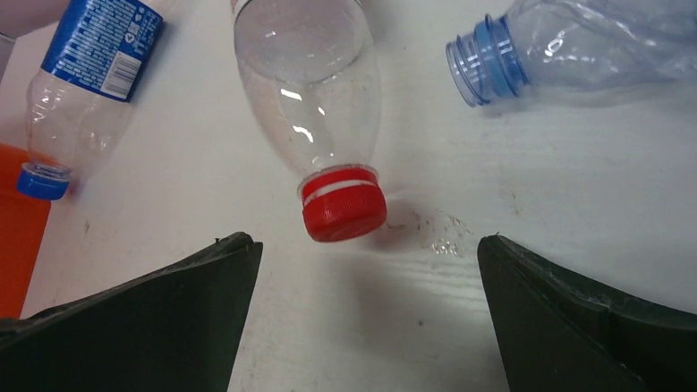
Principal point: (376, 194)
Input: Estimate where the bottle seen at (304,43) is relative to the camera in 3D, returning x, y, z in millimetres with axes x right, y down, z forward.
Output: [-31, -64, 164]
